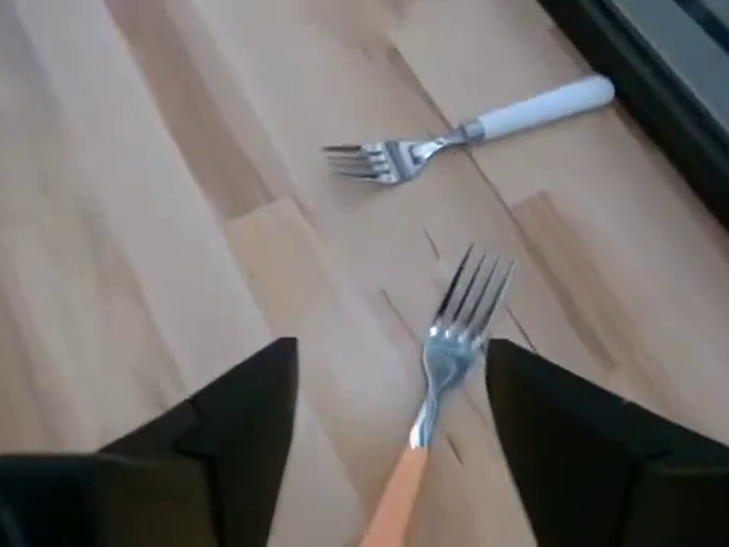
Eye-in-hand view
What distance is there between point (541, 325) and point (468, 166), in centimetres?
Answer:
about 8.7 cm
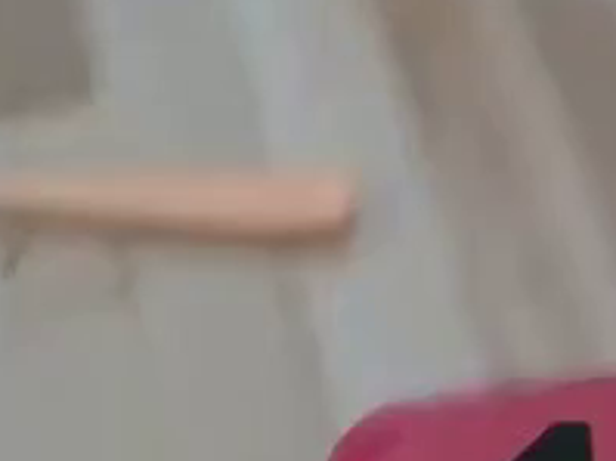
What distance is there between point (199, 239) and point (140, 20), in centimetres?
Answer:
about 8.7 cm
